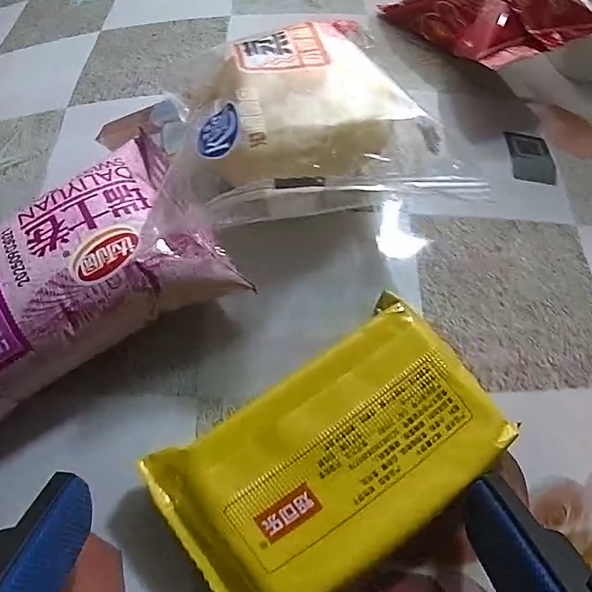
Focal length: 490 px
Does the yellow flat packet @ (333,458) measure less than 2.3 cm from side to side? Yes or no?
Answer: No
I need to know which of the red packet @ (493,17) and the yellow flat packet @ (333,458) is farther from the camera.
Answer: The red packet is farther.
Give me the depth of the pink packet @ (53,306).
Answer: Looks like 11.3 cm.
